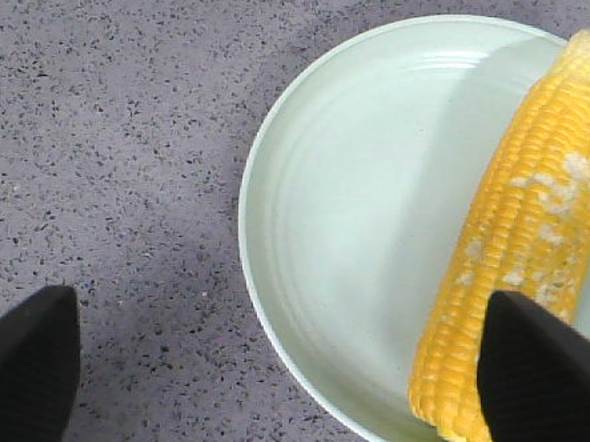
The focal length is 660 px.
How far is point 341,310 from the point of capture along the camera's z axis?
0.917 ft

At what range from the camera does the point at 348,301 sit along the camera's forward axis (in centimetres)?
28.1

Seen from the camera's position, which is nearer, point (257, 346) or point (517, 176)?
point (517, 176)

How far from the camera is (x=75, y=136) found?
1.008ft

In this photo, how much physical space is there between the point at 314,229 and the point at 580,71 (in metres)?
0.123

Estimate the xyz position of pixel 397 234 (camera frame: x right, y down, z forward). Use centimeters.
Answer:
(4.5, 0.6, 29.2)

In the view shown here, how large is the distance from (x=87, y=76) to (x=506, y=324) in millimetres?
261

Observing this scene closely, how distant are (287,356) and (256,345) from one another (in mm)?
37

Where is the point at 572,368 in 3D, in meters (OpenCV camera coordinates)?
(0.038, 0.020, 0.093)

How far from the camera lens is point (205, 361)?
281 mm

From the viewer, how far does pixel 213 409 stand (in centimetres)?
27.6

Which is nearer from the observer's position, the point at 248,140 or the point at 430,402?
the point at 430,402

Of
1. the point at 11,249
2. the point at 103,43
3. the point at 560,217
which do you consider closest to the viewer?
the point at 560,217

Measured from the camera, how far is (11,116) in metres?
0.309

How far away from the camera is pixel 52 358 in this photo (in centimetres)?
10.7

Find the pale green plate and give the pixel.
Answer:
(326, 208)

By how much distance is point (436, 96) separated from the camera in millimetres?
310

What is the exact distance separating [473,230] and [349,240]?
0.201 feet
